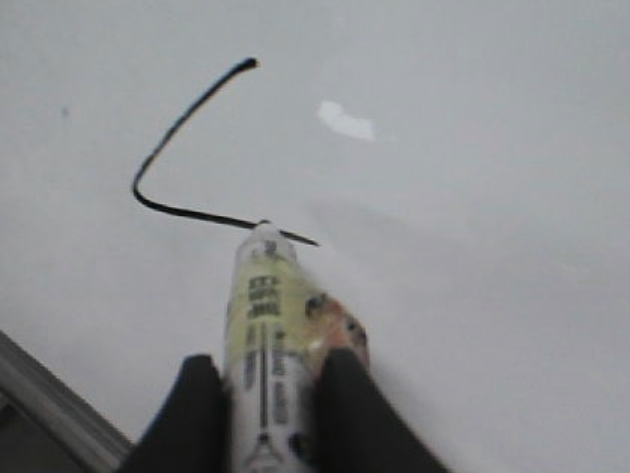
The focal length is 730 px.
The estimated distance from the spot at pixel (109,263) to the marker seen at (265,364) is 0.18 m.
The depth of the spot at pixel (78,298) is 0.29 m.
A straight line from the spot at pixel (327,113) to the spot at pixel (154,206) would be 0.08 m long.
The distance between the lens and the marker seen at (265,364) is 0.11 m.
